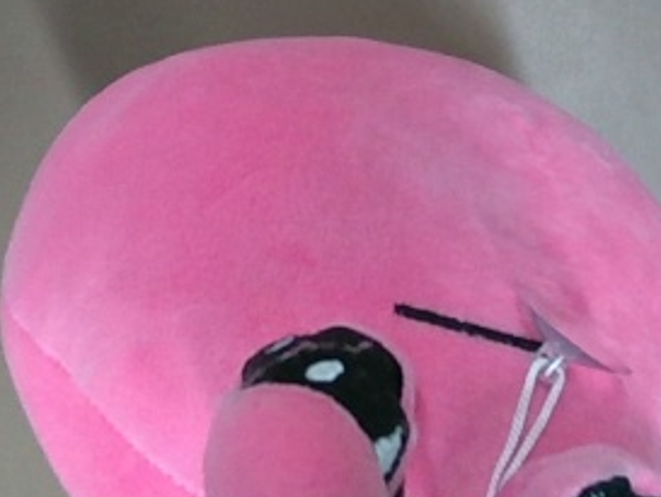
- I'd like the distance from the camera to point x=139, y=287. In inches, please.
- 8.7 in
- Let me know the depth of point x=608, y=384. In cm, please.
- 21.7 cm
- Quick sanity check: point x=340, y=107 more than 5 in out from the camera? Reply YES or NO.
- YES
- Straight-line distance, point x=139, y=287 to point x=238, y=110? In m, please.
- 0.060 m
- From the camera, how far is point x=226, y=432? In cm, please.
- 13.2 cm
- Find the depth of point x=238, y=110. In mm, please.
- 253 mm
